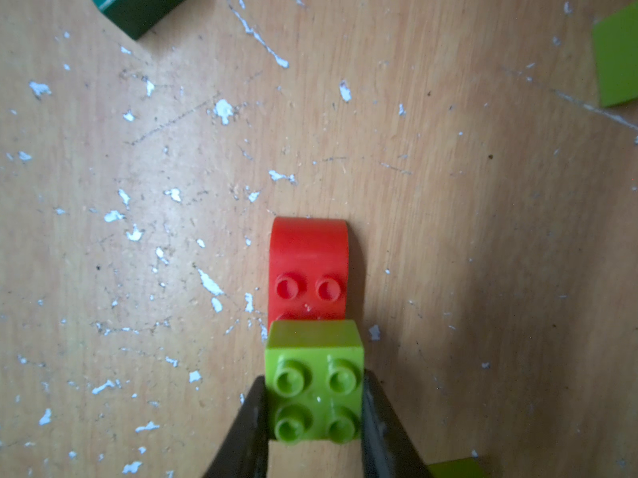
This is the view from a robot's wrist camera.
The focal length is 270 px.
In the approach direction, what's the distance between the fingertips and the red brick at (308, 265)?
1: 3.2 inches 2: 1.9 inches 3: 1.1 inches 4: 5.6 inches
3
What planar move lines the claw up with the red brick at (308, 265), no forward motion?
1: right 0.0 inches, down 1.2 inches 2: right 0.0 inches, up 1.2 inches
2
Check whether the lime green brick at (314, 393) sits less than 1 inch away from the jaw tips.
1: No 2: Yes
2
